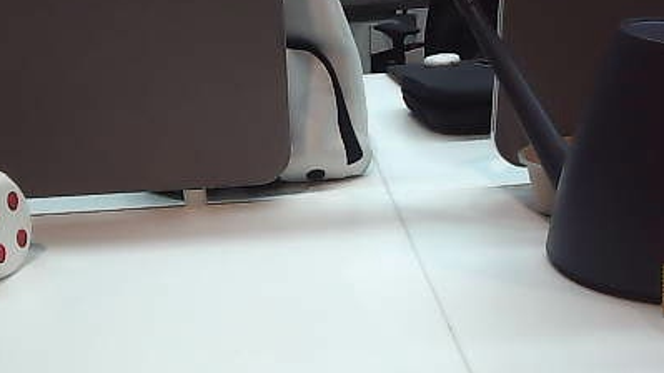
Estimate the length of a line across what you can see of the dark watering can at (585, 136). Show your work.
Real span ≈ 16.4 cm
Opposite edges: (547, 239), (629, 21)
Apparent span = √((629 − 547)² + (239 − 21)²) = 233 px
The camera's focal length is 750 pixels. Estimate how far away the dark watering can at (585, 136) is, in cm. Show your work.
Distance = focal length × real span / apparent span = 750 × 16.4 / 233 = 52.8 cm
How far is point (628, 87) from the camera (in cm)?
49.9
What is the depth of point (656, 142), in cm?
49.2
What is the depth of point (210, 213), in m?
0.756
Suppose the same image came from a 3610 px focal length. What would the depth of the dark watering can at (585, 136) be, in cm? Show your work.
Distance = focal length × real span / apparent span = 3610 × 16.4 / 233 = 254.1 cm
